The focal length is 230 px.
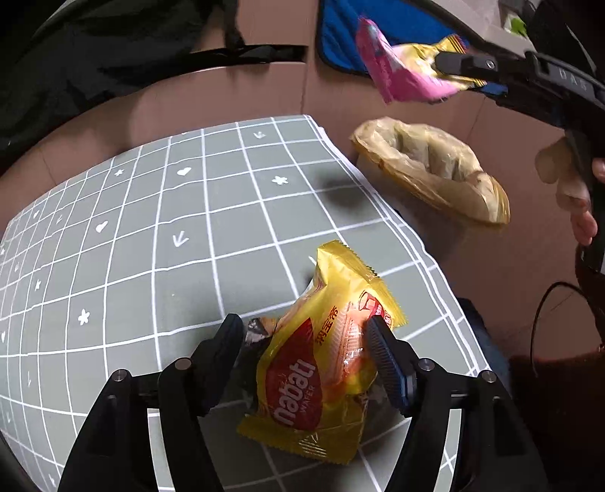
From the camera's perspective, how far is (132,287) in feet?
0.442

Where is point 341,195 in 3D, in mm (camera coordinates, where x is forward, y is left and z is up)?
(210, -36, 56)

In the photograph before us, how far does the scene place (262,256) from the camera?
162 mm

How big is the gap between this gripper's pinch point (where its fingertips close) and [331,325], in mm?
31

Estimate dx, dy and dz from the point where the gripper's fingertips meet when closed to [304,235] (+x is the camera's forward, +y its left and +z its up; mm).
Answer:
(47, -1, 50)

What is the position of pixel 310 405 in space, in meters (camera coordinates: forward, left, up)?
(0.087, -0.003, -0.066)

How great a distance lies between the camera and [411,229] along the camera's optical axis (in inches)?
7.54

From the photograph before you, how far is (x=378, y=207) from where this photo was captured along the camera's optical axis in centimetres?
20.5

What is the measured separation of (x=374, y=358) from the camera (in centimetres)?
9.2

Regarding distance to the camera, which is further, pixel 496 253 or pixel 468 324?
pixel 496 253

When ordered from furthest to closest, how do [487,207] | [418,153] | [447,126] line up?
[447,126], [418,153], [487,207]

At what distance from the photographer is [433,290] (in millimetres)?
159

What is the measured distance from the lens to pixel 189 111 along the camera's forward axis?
24.9 centimetres

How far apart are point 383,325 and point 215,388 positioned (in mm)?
76

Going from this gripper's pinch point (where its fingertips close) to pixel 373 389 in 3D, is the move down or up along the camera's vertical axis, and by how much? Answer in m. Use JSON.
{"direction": "down", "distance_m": 0.044}

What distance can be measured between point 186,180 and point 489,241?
1.958 ft

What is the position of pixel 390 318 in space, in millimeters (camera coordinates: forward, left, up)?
(115, -47, -34)

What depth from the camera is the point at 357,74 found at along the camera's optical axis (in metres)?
0.281

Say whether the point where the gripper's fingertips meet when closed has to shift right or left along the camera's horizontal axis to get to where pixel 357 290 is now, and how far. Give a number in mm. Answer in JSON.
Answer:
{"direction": "right", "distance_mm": 27}

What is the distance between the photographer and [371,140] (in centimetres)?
27.9

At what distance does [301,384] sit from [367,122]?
0.373 metres

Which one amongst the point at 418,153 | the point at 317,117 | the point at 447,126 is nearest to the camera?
the point at 317,117

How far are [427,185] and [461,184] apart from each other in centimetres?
5.9

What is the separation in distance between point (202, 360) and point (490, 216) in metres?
0.342

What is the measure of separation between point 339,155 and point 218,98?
18.8 cm

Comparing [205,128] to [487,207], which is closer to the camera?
[487,207]

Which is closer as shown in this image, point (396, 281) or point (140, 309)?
point (140, 309)
